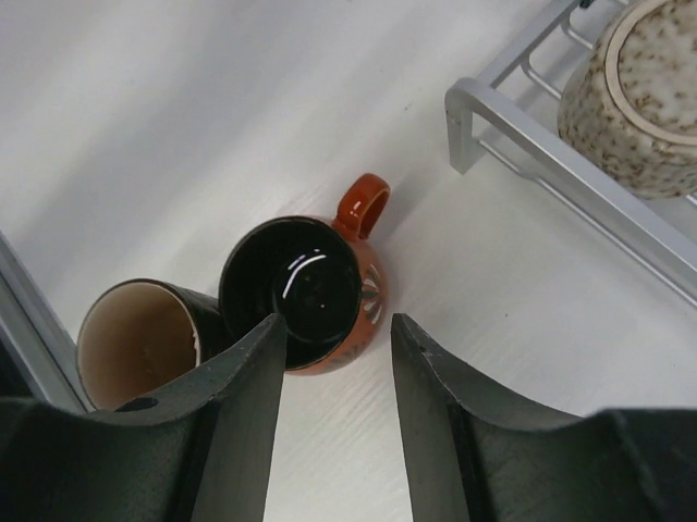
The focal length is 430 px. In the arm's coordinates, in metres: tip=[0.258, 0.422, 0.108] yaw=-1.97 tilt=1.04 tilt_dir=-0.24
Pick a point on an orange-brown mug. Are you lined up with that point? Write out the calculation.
Orange-brown mug: at (313, 271)
Spot straight below the gripper: (364, 323)
Offset right in the image ~ -0.038 m
Offset up in the image ~ 0.029 m
Image right, in the arm's axes = (cos(yaw), sin(yaw)) = (cos(-1.97), sin(-1.97)) = (-0.389, -0.921)
Image up, in the arm's axes = (-sin(yaw), cos(yaw)) = (0.921, -0.389)
Move = offset right * image right + offset up * image up = -0.038 * (-0.389, -0.921) + 0.029 * (0.921, -0.389) = (0.041, 0.024) m
Goal = tip + move = (0.258, 0.422) + (0.041, 0.024) = (0.299, 0.446) m
Distance to move = sqrt(0.041**2 + 0.024**2) = 0.048 m
Lined up (within 0.02 m)? 0.048 >= 0.02, so no
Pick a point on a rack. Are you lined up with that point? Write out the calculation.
Rack: at (623, 218)
Spot straight below the gripper: (364, 323)
Offset right in the image ~ 0.093 m
Offset up in the image ~ 0.032 m
Image right, in the arm's axes = (cos(yaw), sin(yaw)) = (cos(-1.97), sin(-1.97)) = (-0.389, -0.921)
Image up, in the arm's axes = (-sin(yaw), cos(yaw)) = (0.921, -0.389)
Move = offset right * image right + offset up * image up = 0.093 * (-0.389, -0.921) + 0.032 * (0.921, -0.389) = (-0.007, -0.098) m
Goal = tip + move = (0.258, 0.422) + (-0.007, -0.098) = (0.251, 0.324) m
Distance to move = sqrt((-0.007)**2 + (-0.098)**2) = 0.098 m
Lined up (within 0.02 m)? 0.098 >= 0.02, so no
